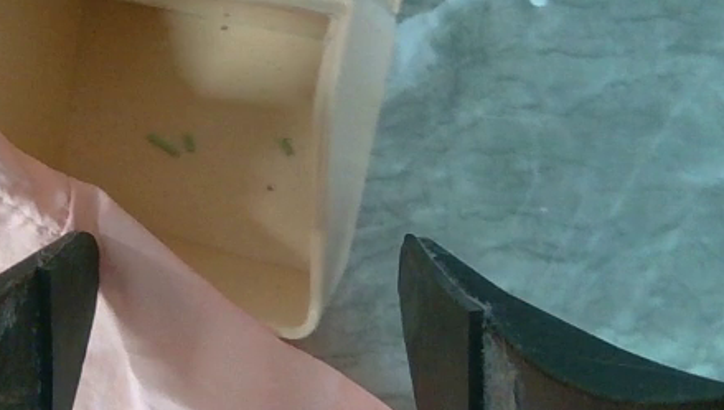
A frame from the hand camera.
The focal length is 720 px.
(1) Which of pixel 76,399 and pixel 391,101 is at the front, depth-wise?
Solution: Pixel 76,399
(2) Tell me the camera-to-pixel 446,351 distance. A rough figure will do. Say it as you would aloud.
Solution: Four inches
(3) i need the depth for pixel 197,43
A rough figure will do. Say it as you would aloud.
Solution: Seven inches
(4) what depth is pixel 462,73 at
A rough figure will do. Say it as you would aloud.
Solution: Seven inches
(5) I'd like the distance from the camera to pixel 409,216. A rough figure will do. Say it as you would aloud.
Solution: Seven inches
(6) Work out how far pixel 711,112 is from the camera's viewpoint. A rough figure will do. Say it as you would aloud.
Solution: Seven inches
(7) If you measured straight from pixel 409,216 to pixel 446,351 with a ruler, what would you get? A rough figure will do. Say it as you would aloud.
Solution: Three inches
